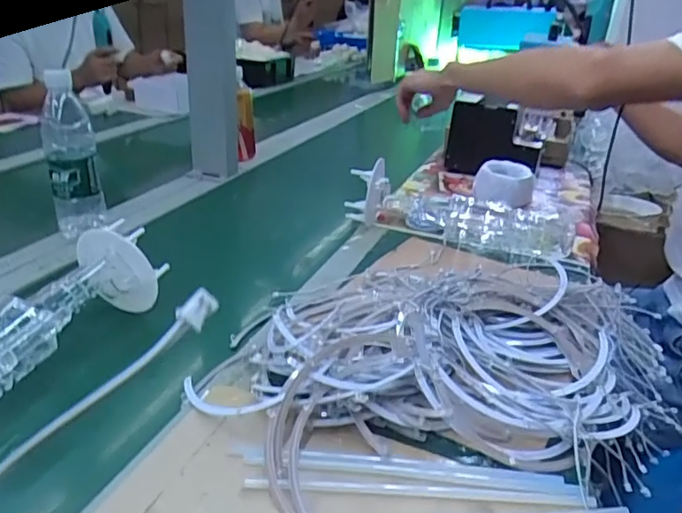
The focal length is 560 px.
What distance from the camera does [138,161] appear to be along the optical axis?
5.252 feet

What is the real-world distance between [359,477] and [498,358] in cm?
19.6

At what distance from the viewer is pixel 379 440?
473mm

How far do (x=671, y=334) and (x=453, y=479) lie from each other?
0.589 m

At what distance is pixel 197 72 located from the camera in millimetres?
1033

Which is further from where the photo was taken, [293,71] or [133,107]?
[293,71]

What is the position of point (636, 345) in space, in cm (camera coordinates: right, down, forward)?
(33.1, 9.9, 63.3)

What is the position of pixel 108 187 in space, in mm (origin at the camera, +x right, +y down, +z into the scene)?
(-680, -200, 1650)

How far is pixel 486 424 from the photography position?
482 mm

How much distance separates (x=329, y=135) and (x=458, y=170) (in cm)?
49.5

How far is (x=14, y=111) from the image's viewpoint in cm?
145.7

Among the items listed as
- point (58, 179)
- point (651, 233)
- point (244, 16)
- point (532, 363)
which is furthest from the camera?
point (244, 16)

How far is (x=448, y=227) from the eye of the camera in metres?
0.847

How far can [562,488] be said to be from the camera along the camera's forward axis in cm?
44.1

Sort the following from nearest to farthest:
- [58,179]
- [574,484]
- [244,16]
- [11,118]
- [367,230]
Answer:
[574,484]
[58,179]
[367,230]
[11,118]
[244,16]

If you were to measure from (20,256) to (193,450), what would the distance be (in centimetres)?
46.2

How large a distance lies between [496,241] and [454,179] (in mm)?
332

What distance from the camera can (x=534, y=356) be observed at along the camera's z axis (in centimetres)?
57.7

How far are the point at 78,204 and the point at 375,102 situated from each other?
4.326ft

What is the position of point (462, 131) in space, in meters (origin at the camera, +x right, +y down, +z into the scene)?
(0.240, -0.246, 1.113)

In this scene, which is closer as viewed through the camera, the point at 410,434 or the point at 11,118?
the point at 410,434

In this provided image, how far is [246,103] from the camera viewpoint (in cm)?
115.7

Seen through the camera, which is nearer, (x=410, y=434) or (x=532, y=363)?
(x=410, y=434)
